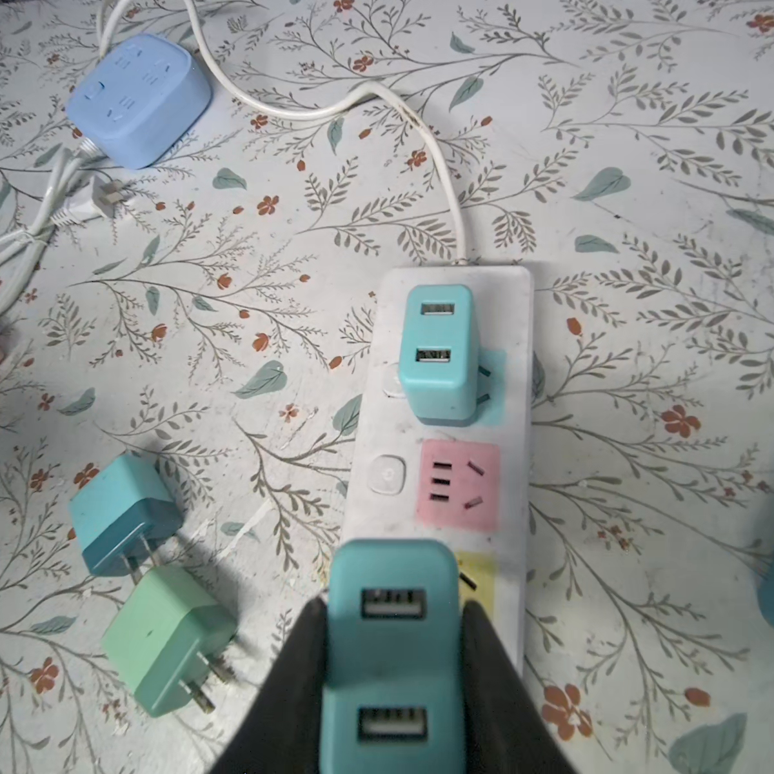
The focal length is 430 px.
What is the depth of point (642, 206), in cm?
24.2
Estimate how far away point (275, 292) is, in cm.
27.9
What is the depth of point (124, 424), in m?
0.27
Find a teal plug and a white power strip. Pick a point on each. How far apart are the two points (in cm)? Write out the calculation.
Teal plug: at (394, 707), depth ≈ 7.8 cm
White power strip: at (386, 479), depth ≈ 19.2 cm
Difference across the image ≈ 1.4 cm
Depth difference = 19.2 - 7.8 = 11.4 cm
Distance = sqrt(difference across the image^2 + depth difference^2) = sqrt(1.4^2 + 11.4^2) = 11.5 cm
